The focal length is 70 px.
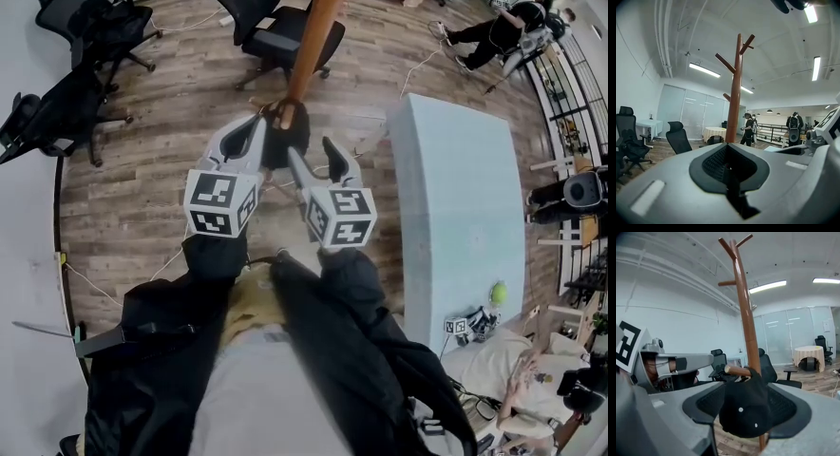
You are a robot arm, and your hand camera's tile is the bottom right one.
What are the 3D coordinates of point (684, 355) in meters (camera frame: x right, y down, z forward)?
(-0.075, 0.018, 0.122)

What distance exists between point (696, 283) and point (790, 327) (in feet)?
11.200

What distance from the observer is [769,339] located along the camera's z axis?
9.219ft

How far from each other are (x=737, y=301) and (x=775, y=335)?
7.744ft

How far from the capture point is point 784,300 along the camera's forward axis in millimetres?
2226

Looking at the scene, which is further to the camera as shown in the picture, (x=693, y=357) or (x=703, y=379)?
(x=703, y=379)

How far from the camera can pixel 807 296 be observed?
160.2 cm

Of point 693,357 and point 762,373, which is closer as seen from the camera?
point 693,357

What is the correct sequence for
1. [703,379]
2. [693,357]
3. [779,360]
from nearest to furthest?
[693,357], [703,379], [779,360]

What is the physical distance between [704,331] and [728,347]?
112.3cm

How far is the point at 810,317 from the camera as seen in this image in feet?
5.562

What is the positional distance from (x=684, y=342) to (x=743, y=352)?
7.901ft

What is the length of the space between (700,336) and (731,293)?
2.250m

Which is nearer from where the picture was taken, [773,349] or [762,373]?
[762,373]

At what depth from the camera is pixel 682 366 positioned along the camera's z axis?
0.112 m

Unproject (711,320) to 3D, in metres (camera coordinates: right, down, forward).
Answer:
(-0.538, -0.734, 2.326)

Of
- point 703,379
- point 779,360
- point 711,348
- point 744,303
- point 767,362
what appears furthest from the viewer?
point 779,360

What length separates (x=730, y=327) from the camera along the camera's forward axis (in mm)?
3094

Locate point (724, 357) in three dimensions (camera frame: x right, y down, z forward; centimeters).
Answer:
(-11.6, 37.2, 210.2)

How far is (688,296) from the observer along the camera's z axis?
1.730 meters

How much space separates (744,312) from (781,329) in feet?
10.362

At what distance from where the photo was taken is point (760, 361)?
46.49 inches

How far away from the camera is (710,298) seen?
2.352 m
